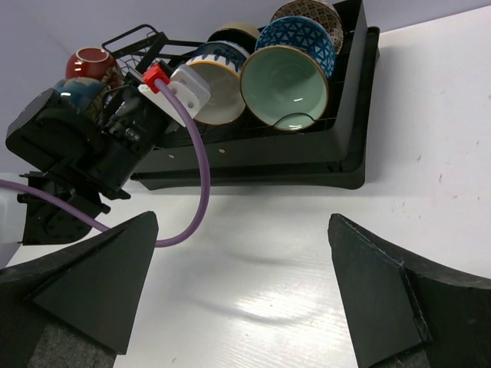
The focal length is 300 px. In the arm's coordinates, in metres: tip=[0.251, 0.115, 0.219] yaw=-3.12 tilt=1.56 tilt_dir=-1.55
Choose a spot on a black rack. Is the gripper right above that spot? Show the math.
Black rack: pixel (248, 151)
Spot straight below the gripper: (348, 324)
Error right in the picture ≈ -0.070 m
Error up in the picture ≈ 0.199 m
Picture right, in the arm's axes = (cos(yaw), sin(yaw)) = (cos(-3.12), sin(-3.12)) = (-1.000, -0.022)
Picture up, in the arm's axes = (-sin(yaw), cos(yaw)) = (0.022, -1.000)
Move = error right · picture right + error up · picture up = -0.070 · (-1.000, -0.022) + 0.199 · (0.022, -1.000) = (0.074, -0.197) m
Goal = tip + move = (0.251, 0.115) + (0.074, -0.197) = (0.325, -0.082) m
Distance to move = √(0.074² + (-0.197)²) = 0.210 m
Lined up (within 0.02 m)? 0.210 ≥ 0.02, so no
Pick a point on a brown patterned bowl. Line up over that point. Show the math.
Brown patterned bowl: pixel (333, 23)
Spot straight below the gripper: (348, 324)
Error right in the picture ≈ 0.079 m (as if seen from straight overhead; perspective puts the point's pixel left of the landing spot)
Error up in the picture ≈ 0.364 m
Picture right, in the arm's axes = (cos(yaw), sin(yaw)) = (cos(-3.12), sin(-3.12)) = (-1.000, -0.022)
Picture up, in the arm's axes = (-sin(yaw), cos(yaw)) = (0.022, -1.000)
Move = error right · picture right + error up · picture up = 0.079 · (-1.000, -0.022) + 0.364 · (0.022, -1.000) = (-0.071, -0.366) m
Goal = tip + move = (0.251, 0.115) + (-0.071, -0.366) = (0.180, -0.251) m
Distance to move = √((-0.071)² + (-0.366)²) = 0.373 m
Lined up already (within 0.02 m)? 0.373 ≥ 0.02, so no
